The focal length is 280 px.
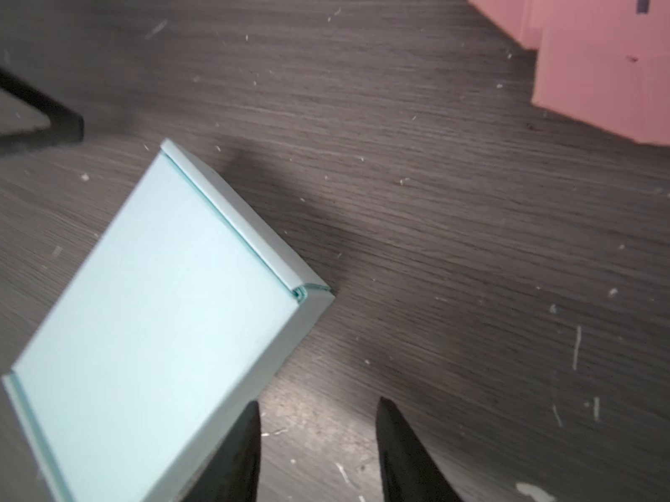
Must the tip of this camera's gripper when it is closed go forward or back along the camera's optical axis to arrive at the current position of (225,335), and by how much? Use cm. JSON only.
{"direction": "forward", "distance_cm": 2.0}

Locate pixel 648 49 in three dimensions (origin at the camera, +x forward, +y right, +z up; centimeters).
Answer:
(12.5, 13.0, 7.8)

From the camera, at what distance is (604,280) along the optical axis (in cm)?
11.9

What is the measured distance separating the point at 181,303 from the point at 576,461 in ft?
0.562

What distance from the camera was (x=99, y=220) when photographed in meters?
0.196

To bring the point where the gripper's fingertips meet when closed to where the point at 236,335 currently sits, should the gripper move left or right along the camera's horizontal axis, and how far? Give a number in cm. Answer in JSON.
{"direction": "left", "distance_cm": 3.4}

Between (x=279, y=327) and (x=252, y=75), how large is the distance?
0.151m

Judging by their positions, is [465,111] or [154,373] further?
[465,111]

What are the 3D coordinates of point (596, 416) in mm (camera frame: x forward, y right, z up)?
(114, 101, -60)

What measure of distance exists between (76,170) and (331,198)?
0.210 metres

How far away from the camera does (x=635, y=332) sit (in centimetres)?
11.5

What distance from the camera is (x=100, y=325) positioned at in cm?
13.1

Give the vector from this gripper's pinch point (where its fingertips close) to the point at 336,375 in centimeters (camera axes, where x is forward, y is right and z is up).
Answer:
(4.7, 0.7, -0.8)

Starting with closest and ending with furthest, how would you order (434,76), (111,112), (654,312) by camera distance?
(654,312) → (434,76) → (111,112)

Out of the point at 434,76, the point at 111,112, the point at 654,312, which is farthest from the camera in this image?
the point at 111,112

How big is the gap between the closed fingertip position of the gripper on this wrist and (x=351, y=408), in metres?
0.050

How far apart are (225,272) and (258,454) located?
64 millimetres

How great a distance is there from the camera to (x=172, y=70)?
19.4cm

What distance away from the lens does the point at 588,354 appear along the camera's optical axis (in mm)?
117

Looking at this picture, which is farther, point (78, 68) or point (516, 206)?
point (78, 68)

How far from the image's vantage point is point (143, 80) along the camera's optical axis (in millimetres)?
201

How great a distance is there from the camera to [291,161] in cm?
16.1

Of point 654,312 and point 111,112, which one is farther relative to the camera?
point 111,112

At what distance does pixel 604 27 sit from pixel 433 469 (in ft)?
0.584

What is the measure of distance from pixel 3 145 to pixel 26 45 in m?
0.182

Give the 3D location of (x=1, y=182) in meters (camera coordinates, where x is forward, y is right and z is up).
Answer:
(0.233, -0.296, 0.058)

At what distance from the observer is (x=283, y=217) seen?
0.159 meters
